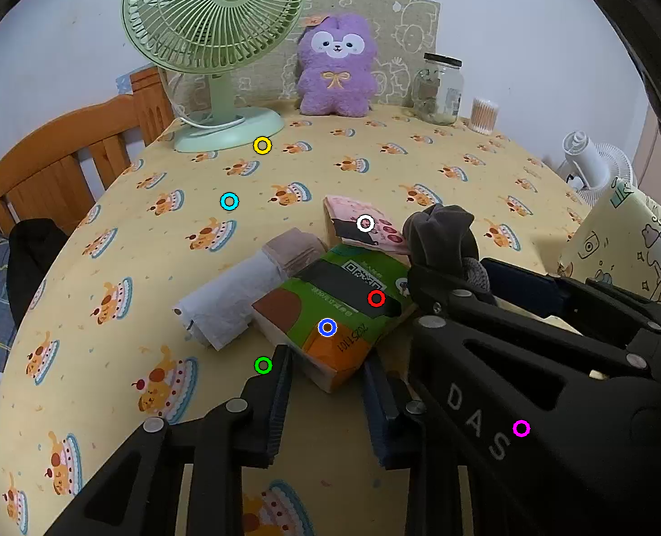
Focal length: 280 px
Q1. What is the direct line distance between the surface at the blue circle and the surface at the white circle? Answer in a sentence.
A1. It comes to 0.075 meters.

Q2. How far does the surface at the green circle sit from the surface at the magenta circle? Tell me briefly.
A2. roughly 0.117 meters

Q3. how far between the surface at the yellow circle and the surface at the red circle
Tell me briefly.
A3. Estimated: 0.283 meters.

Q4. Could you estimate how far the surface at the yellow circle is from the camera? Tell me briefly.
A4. Roughly 0.324 meters from the viewpoint.

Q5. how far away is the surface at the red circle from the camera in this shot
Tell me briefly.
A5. Close to 0.124 meters.

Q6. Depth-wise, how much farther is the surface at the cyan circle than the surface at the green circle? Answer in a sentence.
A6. The surface at the cyan circle sits 0.101 meters further back.

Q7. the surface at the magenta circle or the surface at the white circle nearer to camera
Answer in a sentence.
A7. Pretty sure it's the surface at the magenta circle.

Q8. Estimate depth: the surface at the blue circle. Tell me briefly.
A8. Approximately 0.110 meters.

